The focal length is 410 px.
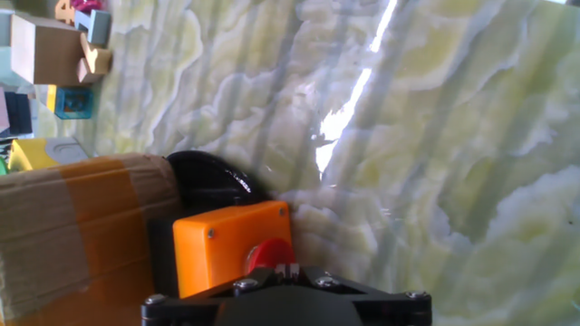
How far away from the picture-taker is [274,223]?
0.920ft

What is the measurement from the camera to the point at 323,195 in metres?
0.278

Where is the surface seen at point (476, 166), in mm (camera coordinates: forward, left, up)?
(215, -96, -4)

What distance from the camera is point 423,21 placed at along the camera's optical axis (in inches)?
8.85

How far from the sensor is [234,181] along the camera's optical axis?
0.306 metres

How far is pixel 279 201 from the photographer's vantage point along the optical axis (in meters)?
0.299

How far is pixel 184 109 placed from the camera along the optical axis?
364 mm

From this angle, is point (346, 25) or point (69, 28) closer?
point (346, 25)

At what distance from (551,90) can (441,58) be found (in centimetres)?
5.5

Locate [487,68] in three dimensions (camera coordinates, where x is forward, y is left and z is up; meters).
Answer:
(0.208, -0.098, 0.046)

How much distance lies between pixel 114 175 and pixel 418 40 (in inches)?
8.76

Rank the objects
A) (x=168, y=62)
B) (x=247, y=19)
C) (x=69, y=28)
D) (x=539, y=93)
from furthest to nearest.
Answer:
(x=69, y=28) > (x=168, y=62) > (x=247, y=19) > (x=539, y=93)

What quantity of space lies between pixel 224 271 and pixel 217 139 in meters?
0.128

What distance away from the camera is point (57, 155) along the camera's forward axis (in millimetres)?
475

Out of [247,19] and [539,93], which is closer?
[539,93]

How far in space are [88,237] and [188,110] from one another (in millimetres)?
136

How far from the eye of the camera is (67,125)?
0.512 metres

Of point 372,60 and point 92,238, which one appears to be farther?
point 92,238

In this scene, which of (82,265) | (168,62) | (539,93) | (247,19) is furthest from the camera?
(168,62)

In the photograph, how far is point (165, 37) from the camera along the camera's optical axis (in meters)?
0.370

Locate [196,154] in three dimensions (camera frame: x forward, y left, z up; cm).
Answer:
(33.0, 7.8, 0.4)

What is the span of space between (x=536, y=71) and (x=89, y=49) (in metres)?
0.413

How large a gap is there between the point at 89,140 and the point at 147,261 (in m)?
0.242
